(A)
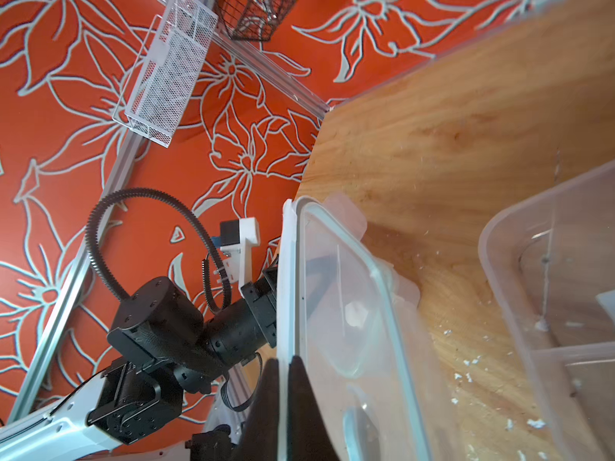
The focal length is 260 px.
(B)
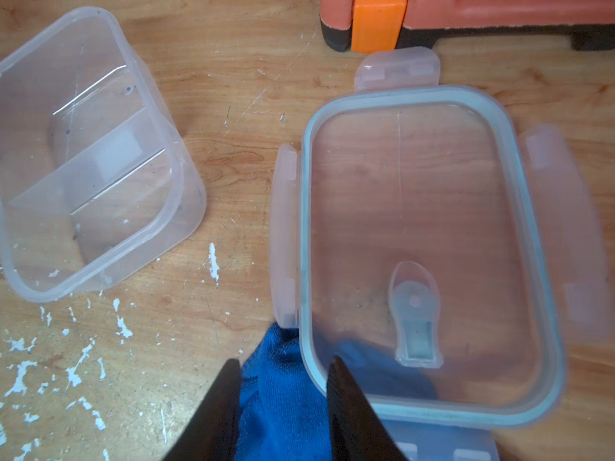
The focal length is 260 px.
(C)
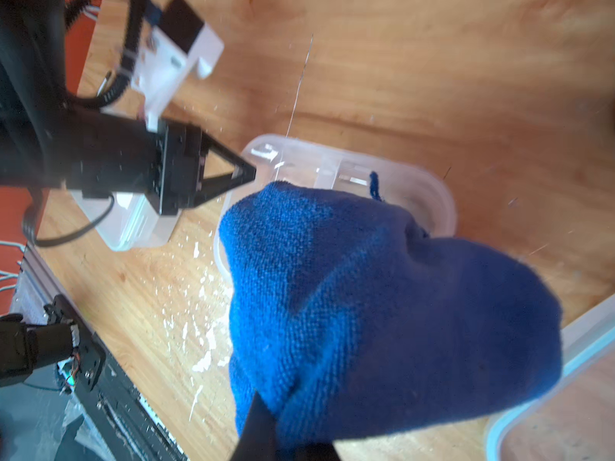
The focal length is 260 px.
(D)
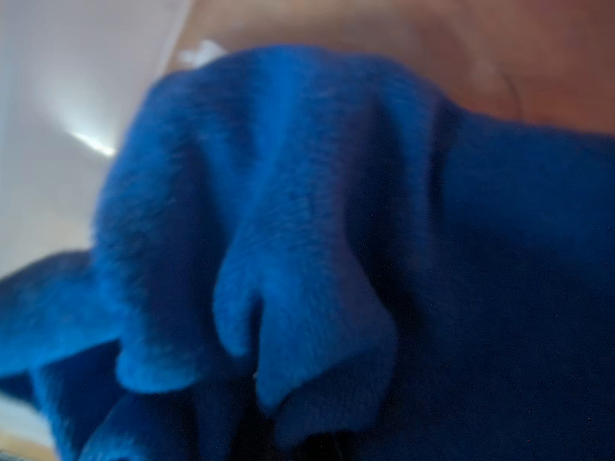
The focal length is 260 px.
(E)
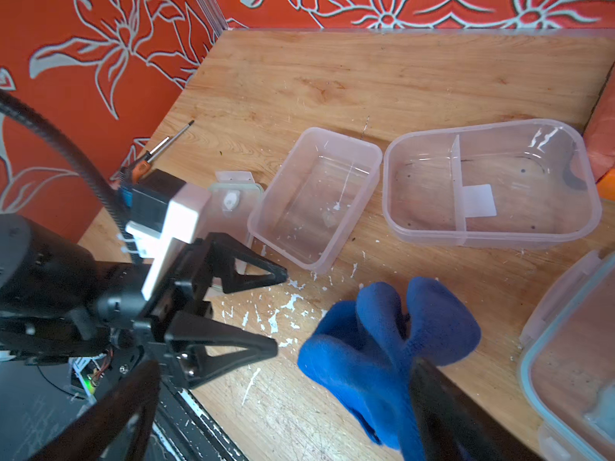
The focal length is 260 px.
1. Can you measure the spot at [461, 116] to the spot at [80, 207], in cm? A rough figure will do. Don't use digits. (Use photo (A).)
Seventy-four centimetres
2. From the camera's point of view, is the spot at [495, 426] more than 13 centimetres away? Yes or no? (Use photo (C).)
Yes
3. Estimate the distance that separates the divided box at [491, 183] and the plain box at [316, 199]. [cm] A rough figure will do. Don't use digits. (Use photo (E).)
Twenty-five centimetres
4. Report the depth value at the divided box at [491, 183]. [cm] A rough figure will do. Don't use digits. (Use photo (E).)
Thirty-eight centimetres
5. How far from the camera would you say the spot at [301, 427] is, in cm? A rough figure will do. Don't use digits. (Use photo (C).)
Six centimetres
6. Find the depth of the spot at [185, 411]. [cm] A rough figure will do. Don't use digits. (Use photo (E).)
Thirty-eight centimetres
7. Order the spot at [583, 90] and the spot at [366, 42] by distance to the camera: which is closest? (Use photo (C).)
The spot at [583, 90]
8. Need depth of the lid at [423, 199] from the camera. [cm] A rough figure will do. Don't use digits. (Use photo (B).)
Twenty centimetres
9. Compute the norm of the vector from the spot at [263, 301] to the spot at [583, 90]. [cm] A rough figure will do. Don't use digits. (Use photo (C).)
Twenty-eight centimetres
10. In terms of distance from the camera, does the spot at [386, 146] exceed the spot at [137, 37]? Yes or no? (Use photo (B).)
No
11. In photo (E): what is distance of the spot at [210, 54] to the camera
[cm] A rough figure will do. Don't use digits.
Seventy-one centimetres
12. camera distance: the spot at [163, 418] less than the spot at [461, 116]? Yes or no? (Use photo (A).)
Yes
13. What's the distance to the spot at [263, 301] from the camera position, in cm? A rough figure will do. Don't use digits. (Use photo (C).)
Eight centimetres
